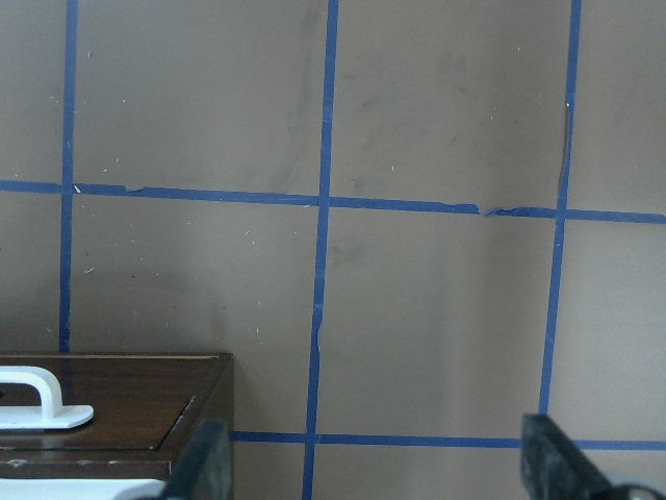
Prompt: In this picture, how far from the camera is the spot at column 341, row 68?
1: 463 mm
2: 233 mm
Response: 1

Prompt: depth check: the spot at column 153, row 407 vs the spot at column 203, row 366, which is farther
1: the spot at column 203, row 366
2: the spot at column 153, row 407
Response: 1

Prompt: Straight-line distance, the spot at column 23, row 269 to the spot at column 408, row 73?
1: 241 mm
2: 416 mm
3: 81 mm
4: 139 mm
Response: 2

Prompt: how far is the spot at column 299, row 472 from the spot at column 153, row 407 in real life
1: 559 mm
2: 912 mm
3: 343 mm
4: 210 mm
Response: 4

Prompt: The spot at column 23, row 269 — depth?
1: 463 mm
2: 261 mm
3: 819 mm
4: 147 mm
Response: 1

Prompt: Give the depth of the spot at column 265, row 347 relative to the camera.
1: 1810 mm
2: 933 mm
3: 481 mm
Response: 3

